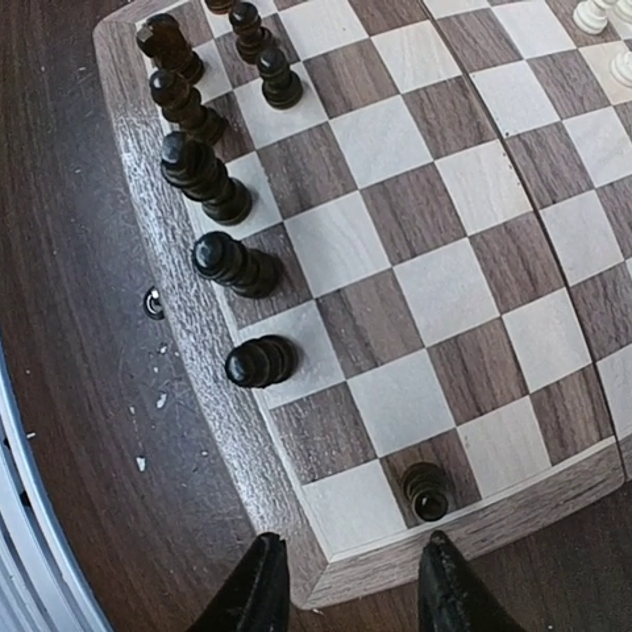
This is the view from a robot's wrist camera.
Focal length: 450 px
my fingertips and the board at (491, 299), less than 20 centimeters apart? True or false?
true

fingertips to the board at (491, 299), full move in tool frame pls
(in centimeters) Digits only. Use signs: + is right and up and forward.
5.0, 3.0, 8.0

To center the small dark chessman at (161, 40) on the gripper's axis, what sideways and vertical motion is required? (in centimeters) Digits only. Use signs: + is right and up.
-6.8, 12.4

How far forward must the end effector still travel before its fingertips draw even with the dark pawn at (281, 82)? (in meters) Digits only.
0.102

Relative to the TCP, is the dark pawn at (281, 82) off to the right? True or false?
false

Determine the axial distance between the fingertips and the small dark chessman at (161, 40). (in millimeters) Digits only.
96

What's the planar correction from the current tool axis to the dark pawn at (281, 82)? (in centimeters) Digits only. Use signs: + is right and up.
-2.5, 10.4

